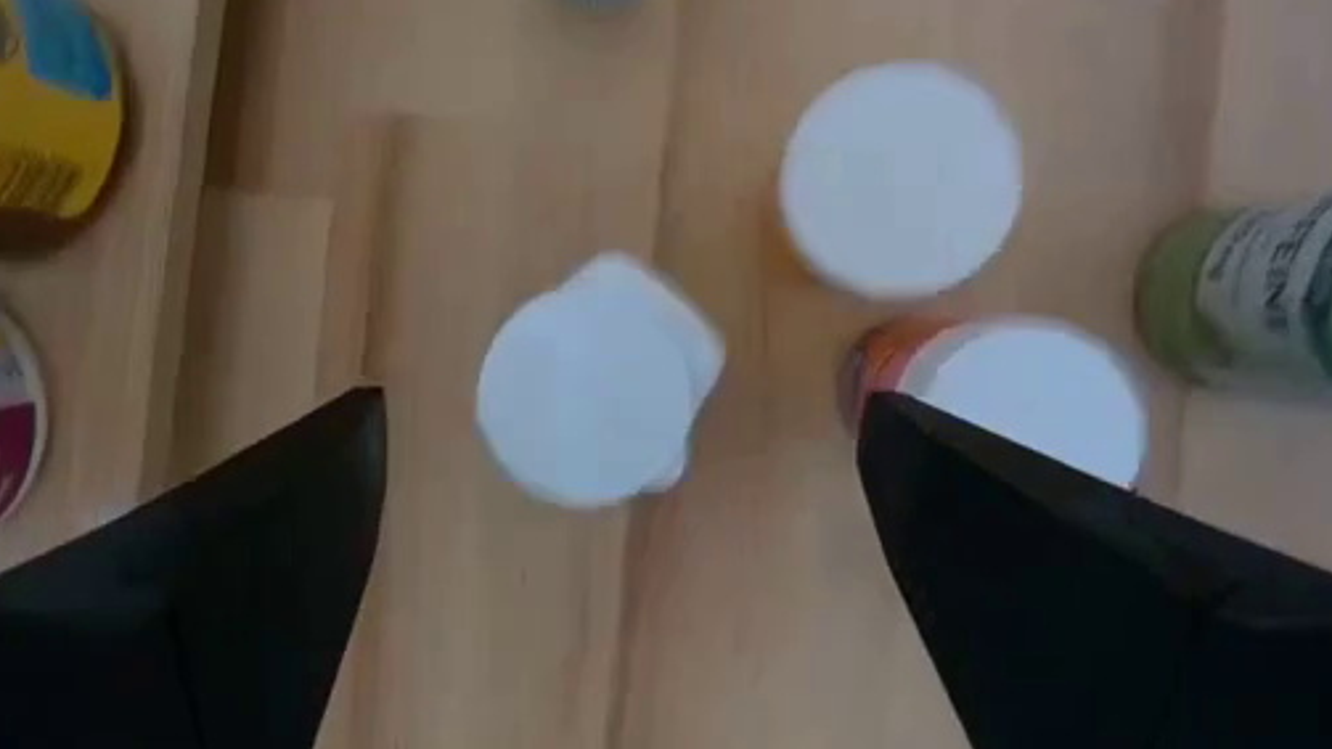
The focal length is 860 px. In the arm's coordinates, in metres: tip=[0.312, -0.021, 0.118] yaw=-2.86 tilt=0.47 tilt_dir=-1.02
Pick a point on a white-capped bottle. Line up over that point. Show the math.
White-capped bottle: pixel (597, 379)
Spot straight below the gripper: (654, 419)
Error right in the image ≈ -0.010 m
Error up in the image ≈ 0.007 m
Image right, in the arm's axes = (cos(yaw), sin(yaw)) = (cos(-2.86), sin(-2.86)) = (-0.961, -0.278)
Image up, in the arm's axes = (-sin(yaw), cos(yaw)) = (0.278, -0.961)
Move = error right × image right + error up × image up = -0.010 × (-0.961, -0.278) + 0.007 × (0.278, -0.961) = (0.012, -0.004) m
New position = tip + move = (0.312, -0.021) + (0.012, -0.004) = (0.324, -0.025) m
Length of the move = √(0.012² + (-0.004)²) = 0.013 m
Lined up already (within 0.02 m)? 0.013 < 0.02, so yes
